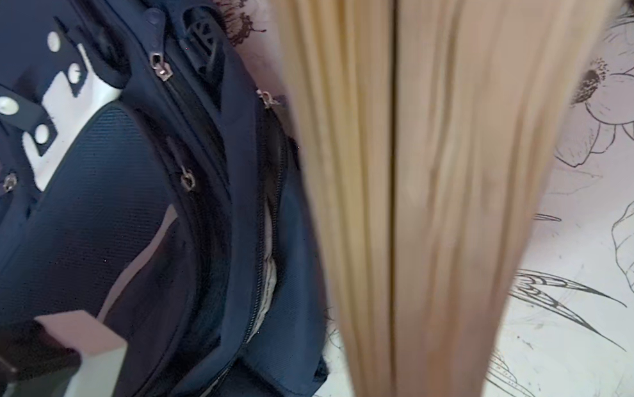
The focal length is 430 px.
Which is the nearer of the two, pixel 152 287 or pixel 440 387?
pixel 440 387

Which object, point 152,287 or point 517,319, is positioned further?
point 152,287

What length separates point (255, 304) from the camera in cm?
27.1

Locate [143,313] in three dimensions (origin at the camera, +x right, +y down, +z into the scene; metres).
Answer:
(-0.104, 0.067, 0.308)

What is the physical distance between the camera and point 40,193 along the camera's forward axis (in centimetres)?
39.6

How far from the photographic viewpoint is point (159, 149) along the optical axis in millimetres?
296

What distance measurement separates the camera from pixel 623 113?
211mm

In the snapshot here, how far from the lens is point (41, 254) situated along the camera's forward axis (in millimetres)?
377

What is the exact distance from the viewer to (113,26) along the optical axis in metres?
0.35

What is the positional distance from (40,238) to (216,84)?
0.18m

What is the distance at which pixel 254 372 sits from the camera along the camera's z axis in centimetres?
30.0

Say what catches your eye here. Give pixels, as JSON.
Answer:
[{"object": "book", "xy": [438, 131]}]

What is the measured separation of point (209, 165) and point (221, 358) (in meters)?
0.11

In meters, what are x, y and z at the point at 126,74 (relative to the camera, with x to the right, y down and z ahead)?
(-0.127, -0.082, 0.334)

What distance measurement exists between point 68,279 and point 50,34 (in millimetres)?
174

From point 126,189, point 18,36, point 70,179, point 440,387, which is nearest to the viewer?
point 440,387

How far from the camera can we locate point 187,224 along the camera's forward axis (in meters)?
0.28

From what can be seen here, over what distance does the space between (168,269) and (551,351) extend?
0.23m
